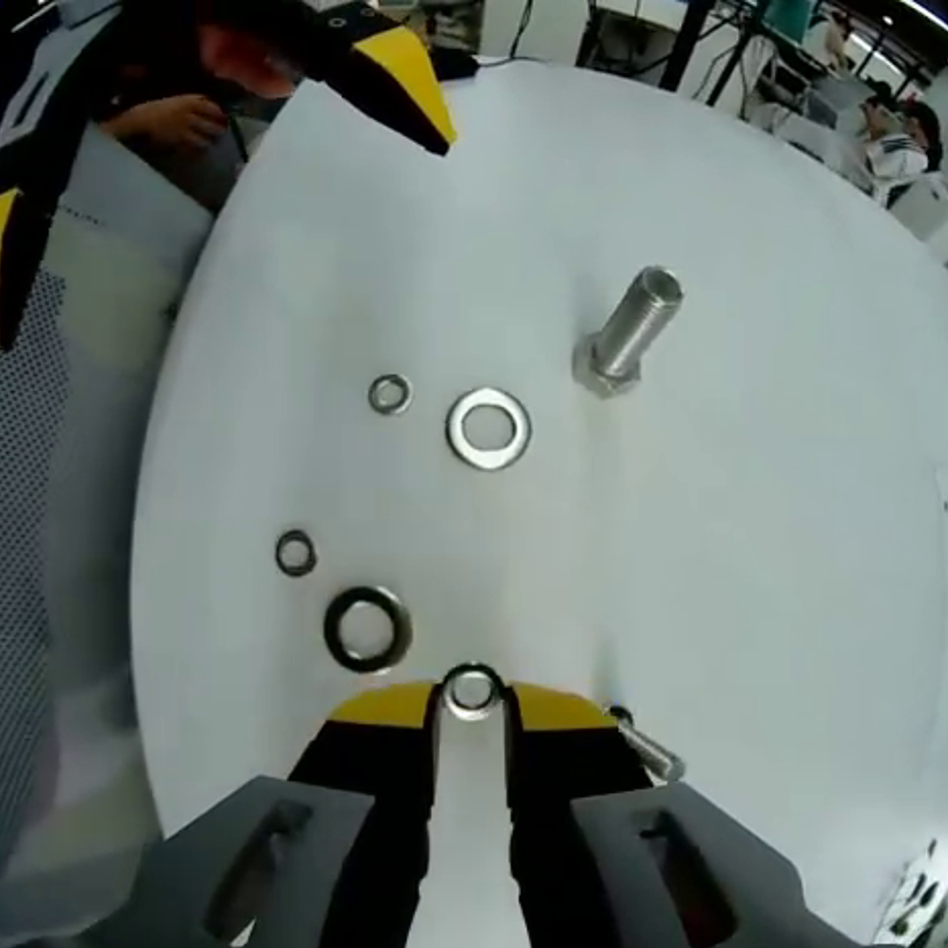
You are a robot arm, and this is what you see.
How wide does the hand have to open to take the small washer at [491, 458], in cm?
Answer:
3.6 cm
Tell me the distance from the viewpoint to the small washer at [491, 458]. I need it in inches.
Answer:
7.0 in
